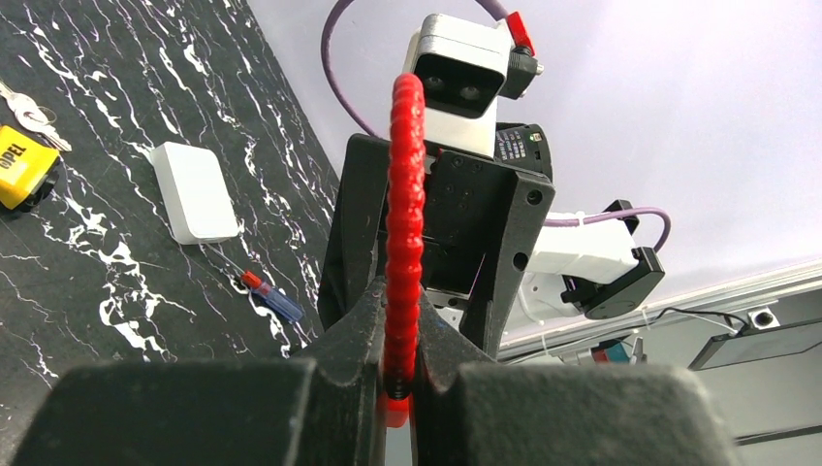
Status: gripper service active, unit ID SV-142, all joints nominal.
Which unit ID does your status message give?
SV-142

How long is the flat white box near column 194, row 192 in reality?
~10.7 cm

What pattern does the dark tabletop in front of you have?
It has white, marble-like veins running across black.

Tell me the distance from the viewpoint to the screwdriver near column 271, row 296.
~50.6 cm

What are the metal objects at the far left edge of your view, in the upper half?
They are keys.

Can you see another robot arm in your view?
Yes, there is one.

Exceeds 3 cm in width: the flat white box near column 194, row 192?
yes

